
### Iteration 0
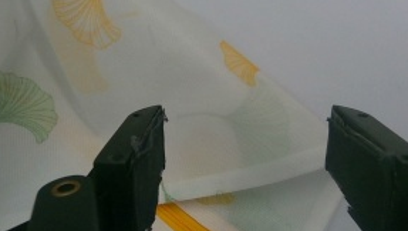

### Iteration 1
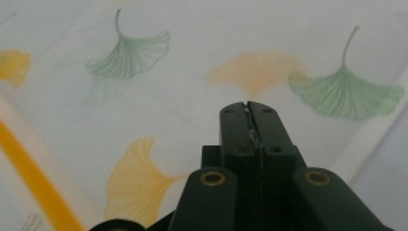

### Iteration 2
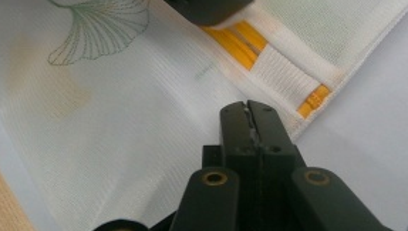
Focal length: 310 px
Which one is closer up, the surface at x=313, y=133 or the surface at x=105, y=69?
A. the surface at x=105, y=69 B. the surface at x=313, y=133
B
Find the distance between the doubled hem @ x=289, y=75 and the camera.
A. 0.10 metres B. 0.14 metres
A
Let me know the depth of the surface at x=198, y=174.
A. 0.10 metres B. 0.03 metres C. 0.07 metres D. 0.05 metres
C
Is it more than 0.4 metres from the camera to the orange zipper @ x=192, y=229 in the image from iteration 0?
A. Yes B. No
B
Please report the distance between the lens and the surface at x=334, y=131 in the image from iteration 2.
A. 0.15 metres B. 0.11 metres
B
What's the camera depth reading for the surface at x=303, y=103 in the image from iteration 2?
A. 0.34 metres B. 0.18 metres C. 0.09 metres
C
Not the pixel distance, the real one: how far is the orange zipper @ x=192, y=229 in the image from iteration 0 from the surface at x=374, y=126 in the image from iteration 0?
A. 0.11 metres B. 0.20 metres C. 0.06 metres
A
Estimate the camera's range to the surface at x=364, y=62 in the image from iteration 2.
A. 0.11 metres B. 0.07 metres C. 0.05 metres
A
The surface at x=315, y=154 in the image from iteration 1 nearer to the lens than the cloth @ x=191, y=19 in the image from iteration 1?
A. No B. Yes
B
